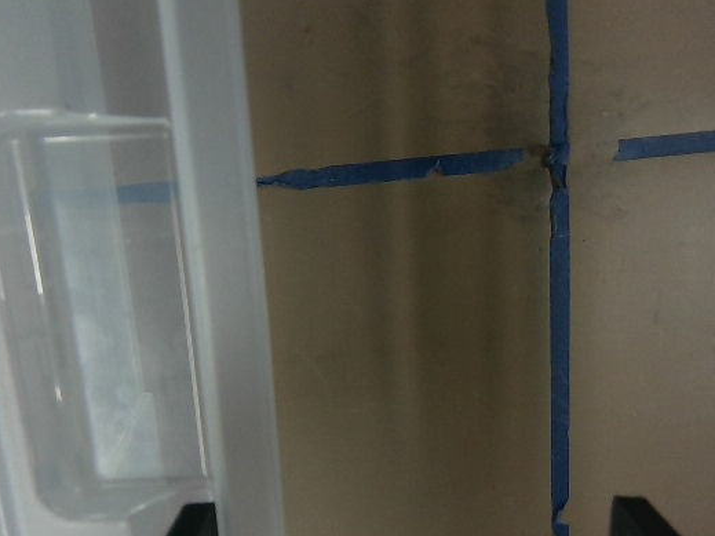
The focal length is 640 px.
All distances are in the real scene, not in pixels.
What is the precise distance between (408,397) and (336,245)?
9.0 centimetres

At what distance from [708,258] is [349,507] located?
0.760 feet

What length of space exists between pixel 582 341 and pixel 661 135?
110 mm

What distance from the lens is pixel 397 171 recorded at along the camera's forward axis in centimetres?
30.8

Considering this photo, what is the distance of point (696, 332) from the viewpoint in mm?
333

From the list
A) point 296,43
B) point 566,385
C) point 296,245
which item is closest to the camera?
point 296,43

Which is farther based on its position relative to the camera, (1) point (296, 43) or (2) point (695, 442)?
(2) point (695, 442)

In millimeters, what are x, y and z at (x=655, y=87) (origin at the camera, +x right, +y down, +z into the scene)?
(143, -87, 304)

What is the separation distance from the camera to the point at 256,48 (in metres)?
0.294

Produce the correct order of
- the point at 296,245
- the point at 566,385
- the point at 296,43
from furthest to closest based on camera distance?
the point at 566,385 > the point at 296,245 > the point at 296,43

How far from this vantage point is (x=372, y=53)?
29.6 centimetres

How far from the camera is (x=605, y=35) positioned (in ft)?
0.975

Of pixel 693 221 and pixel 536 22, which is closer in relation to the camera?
pixel 536 22

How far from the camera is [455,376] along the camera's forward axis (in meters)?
0.333

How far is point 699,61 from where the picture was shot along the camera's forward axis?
302mm

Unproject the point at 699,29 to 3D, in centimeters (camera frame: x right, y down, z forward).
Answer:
(16.1, -11.3, 29.8)

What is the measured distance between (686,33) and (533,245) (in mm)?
122

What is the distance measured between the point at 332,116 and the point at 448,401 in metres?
0.158

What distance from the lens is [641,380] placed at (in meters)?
0.338

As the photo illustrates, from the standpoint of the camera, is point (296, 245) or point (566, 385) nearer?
point (296, 245)

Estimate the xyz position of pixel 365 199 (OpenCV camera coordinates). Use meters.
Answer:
(0.004, -0.034, 0.311)

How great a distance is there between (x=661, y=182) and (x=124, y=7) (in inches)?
10.41

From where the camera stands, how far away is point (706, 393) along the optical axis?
341 mm
